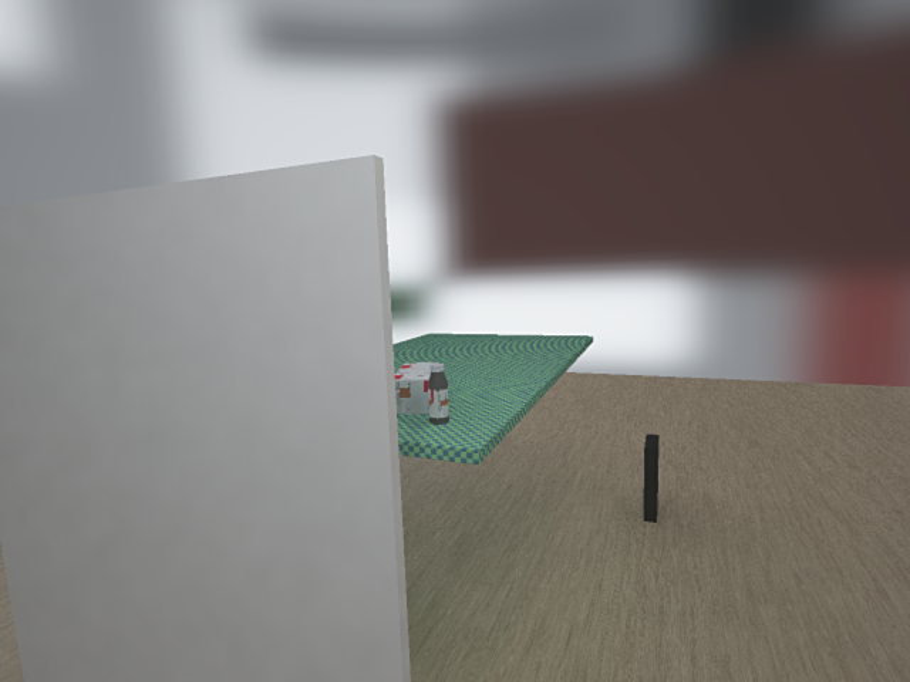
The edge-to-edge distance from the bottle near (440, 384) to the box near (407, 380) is 46 mm.
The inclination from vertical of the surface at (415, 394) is 0 degrees.
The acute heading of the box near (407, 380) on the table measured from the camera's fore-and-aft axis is 4 degrees.
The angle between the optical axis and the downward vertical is 82 degrees.
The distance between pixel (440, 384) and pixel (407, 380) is 118 mm.
